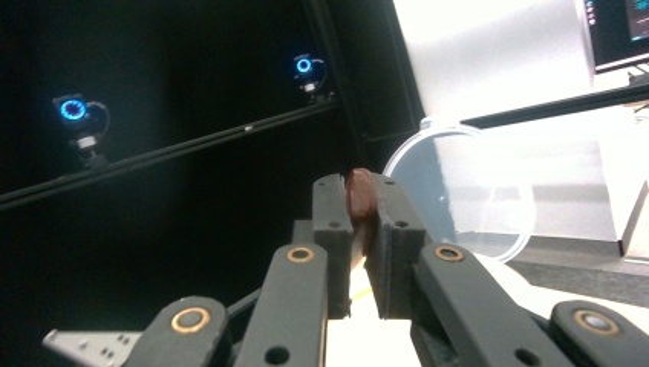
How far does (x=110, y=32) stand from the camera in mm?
1073

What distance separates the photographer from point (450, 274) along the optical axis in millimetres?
64

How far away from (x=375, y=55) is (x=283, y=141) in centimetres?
59.1

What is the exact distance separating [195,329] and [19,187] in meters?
1.226

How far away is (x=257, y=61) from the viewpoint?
140.2 centimetres

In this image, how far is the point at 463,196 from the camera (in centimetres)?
30.3

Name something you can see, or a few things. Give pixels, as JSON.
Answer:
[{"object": "spoon handle", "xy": [360, 191]}, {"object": "clear lid", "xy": [467, 191]}]

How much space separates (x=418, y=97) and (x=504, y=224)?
5.845 feet

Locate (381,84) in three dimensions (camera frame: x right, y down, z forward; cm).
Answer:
(27.4, -46.4, 157.2)

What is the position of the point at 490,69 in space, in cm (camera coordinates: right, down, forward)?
(82.0, -55.9, 163.0)

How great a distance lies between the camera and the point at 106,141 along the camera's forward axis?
3.479 feet

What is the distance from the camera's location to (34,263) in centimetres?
95.4

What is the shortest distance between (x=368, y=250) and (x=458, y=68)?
1.875 meters

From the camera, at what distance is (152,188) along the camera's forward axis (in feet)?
3.732

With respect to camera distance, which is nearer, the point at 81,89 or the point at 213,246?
the point at 81,89

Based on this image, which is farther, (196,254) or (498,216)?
(196,254)

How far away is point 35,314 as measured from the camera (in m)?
0.960

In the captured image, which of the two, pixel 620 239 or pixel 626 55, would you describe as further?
pixel 620 239
